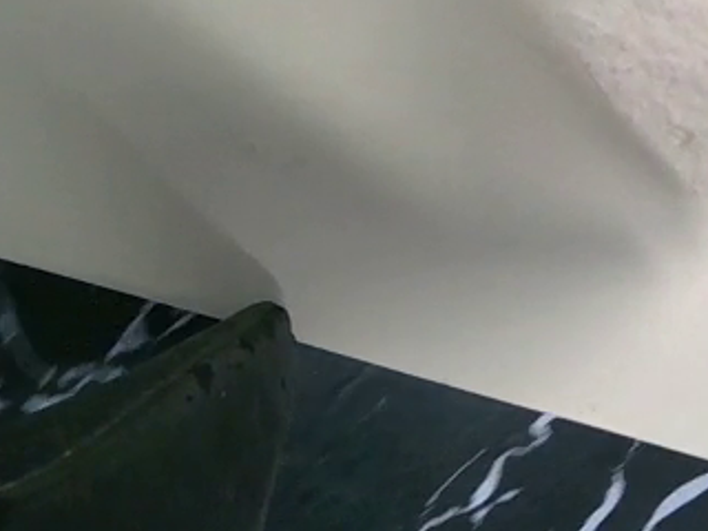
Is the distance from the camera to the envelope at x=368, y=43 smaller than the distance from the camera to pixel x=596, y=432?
Yes
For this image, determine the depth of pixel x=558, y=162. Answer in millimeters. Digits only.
147
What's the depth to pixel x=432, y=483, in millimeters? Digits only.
186
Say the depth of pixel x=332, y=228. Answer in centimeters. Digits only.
14.8
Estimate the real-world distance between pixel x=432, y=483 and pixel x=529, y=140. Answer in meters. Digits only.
0.074
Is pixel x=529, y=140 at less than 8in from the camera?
Yes
